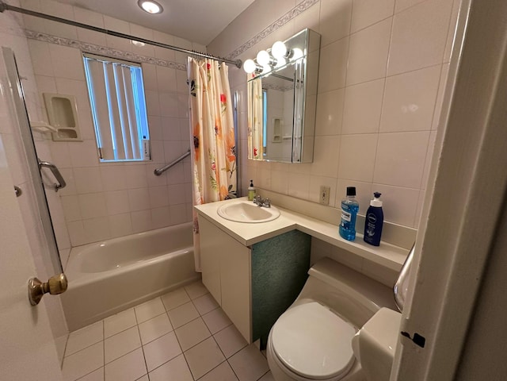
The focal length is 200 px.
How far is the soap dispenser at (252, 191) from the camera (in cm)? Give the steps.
Opposite edges: (252, 179), (251, 200)
Physical size ≈ 17.7 cm
Size in pixels = √((252 − 251)² + (200 − 179)²) = 21 px
Depth = focal length × physical size ÷ size in pixels = 200 × 17.7 ÷ 21 = 168.6 cm
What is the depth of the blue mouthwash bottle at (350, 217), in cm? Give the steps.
Opposite edges: (352, 186), (347, 240)
Physical size ≈ 26.3 cm
Size in pixels = √((352 − 347)² + (240 − 186)²) = 54 px
Depth = focal length × physical size ÷ size in pixels = 200 × 26.3 ÷ 54 = 97.4 cm
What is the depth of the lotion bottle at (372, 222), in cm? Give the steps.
Opposite edges: (378, 192), (371, 245)
Physical size ≈ 24.5 cm
Size in pixels = √((378 − 371)² + (245 − 192)²) = 53 px
Depth = focal length × physical size ÷ size in pixels = 200 × 24.5 ÷ 53 = 92.5 cm
